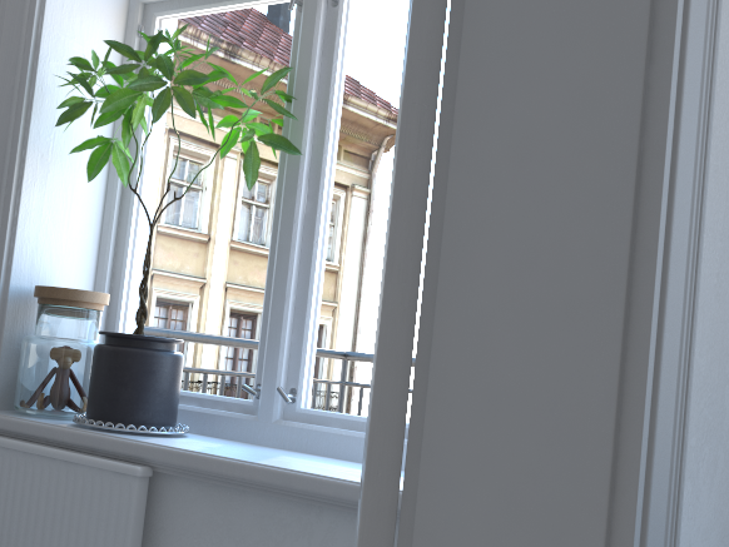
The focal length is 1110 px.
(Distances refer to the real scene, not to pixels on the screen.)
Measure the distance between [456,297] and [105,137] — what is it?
6.57 ft

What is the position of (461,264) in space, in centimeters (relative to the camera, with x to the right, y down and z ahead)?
(10, -1, 115)

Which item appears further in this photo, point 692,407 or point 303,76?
point 303,76

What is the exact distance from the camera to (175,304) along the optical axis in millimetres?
3012

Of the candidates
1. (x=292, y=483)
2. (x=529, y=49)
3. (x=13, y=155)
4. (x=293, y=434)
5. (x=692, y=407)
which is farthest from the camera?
(x=13, y=155)

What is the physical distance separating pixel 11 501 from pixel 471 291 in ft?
6.10

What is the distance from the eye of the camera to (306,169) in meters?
2.76

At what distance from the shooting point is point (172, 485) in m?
2.45

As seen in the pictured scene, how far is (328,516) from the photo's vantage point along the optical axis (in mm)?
2197

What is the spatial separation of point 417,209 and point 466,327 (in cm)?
14

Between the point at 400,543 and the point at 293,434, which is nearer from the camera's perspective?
the point at 400,543

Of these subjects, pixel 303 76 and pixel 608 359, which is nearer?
pixel 608 359

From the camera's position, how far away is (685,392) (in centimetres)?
111

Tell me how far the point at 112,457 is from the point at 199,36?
1237 mm

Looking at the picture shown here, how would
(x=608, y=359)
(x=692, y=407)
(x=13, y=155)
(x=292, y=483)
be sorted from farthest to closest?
(x=13, y=155) > (x=292, y=483) > (x=692, y=407) > (x=608, y=359)

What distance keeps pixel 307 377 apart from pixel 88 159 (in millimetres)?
835

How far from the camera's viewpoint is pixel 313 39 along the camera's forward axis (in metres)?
2.79

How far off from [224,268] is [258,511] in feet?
2.69

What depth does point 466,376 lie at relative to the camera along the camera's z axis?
3.71ft

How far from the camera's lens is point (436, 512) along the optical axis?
1.13m

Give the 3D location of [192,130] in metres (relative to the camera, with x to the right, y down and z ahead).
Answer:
(-0.48, -0.40, 3.06)

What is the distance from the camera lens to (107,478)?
2.46 meters

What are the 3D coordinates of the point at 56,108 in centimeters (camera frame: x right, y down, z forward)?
(-78, -42, 278)
